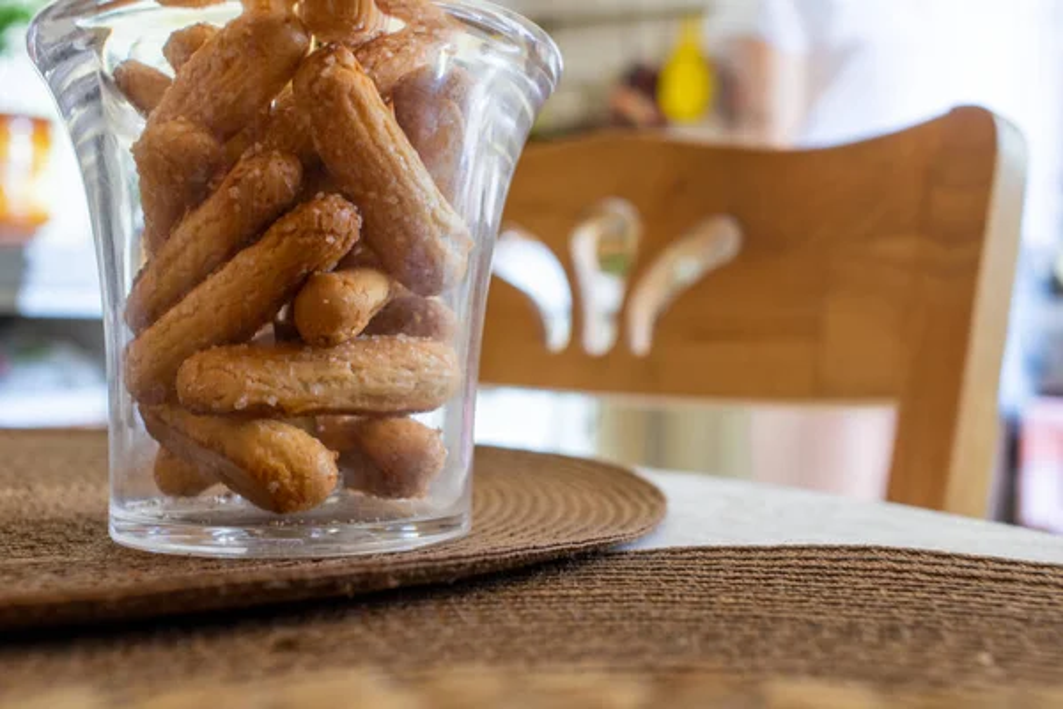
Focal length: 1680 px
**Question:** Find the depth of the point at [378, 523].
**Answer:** 55.8 cm

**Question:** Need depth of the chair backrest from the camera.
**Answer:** 98.0 cm

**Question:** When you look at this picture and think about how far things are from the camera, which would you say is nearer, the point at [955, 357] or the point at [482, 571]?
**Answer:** the point at [482, 571]

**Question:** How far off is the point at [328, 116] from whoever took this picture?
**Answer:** 53.4 cm

